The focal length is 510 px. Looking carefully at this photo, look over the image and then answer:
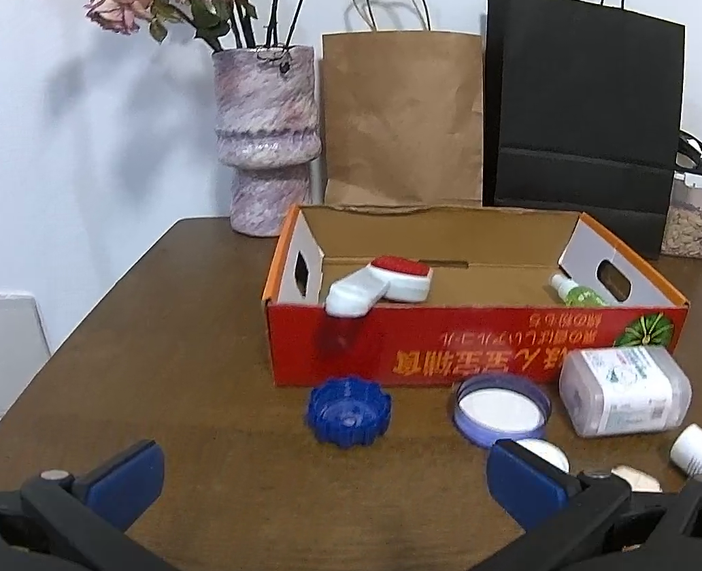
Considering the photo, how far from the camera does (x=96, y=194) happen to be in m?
0.74

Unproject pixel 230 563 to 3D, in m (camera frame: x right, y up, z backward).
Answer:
(-0.061, -0.141, -0.227)

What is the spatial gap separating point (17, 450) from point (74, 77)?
60.9cm

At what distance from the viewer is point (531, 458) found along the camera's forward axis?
4.71 inches

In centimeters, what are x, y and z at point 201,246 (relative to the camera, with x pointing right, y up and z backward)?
(-18.8, 5.0, -62.1)

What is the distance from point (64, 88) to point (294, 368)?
0.64 m

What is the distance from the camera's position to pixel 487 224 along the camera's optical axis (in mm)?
545

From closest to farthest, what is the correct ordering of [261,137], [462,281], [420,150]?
[462,281]
[261,137]
[420,150]

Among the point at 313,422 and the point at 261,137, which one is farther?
the point at 261,137

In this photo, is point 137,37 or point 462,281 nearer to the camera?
point 462,281

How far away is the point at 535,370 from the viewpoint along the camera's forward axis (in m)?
0.36

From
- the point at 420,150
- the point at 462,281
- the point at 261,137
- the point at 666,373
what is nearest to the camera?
the point at 666,373

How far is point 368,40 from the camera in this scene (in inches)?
23.42

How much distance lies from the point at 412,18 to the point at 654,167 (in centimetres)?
37.3

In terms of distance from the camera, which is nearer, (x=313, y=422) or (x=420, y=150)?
(x=313, y=422)

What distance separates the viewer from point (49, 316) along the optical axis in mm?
849

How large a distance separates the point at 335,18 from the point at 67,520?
2.243 ft

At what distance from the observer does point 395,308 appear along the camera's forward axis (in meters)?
0.33

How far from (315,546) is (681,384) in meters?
0.26

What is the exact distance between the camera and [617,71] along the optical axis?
52.5 cm

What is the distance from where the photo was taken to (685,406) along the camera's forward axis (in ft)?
0.95

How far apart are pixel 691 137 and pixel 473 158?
1.187ft

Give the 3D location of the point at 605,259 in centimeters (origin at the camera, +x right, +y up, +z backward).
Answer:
(26.0, 3.0, -47.4)
